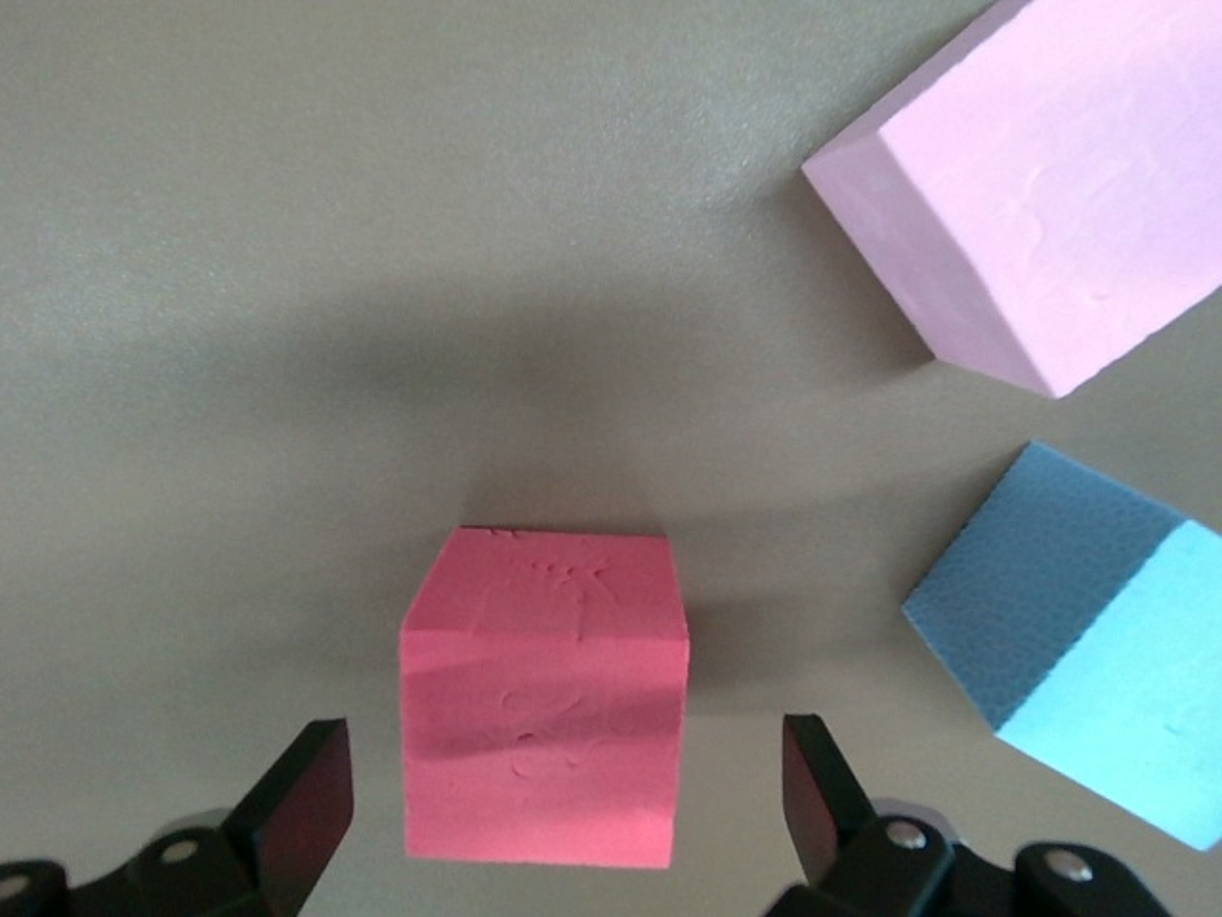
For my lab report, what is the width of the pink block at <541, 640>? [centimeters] Around 6.1 cm across.
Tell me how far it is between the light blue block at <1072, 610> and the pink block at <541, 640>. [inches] Around 4.4 in, point to point.
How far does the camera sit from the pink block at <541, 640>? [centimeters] Roughly 15.8 cm from the viewpoint.
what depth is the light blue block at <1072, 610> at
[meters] Somewhere near 0.154 m.
